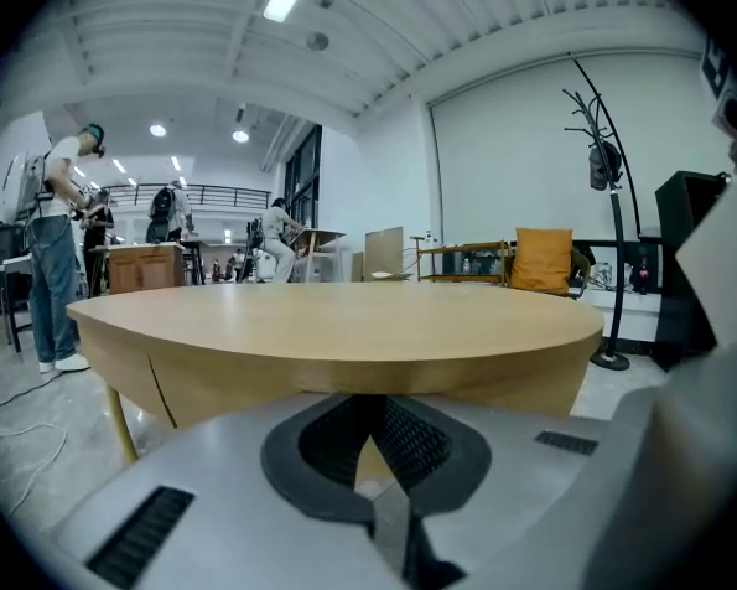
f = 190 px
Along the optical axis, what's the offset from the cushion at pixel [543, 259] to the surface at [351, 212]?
The surface at [351, 212] is farther by 5.8 feet.
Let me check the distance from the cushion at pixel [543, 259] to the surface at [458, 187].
Close to 3.9 feet.
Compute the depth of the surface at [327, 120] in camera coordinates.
Roughly 6.7 feet from the viewpoint.
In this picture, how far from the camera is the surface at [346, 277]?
8.8 feet or so.
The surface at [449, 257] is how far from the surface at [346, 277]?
roughly 4.6 feet
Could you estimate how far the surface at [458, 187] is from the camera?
That's 5.5 feet.
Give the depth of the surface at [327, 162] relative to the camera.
10.1 feet or so.
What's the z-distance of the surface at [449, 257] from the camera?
It's roughly 6.8 feet from the lens.
